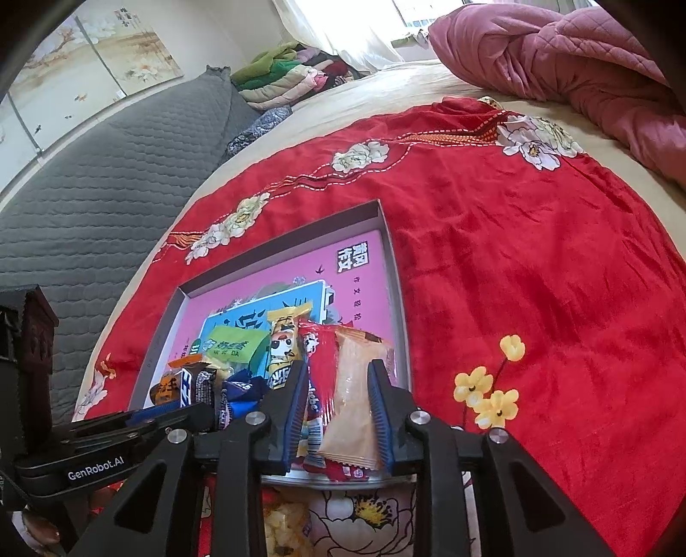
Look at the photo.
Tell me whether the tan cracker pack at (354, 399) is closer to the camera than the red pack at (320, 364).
yes
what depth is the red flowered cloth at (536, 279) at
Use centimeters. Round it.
14 cm or so.
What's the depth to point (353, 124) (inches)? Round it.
19 in or so.
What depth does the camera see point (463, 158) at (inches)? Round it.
About 10 in.
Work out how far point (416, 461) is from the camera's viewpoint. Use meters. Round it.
Somewhere near 0.06 m.
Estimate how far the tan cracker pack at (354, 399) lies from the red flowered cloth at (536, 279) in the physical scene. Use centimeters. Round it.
Around 14 cm.
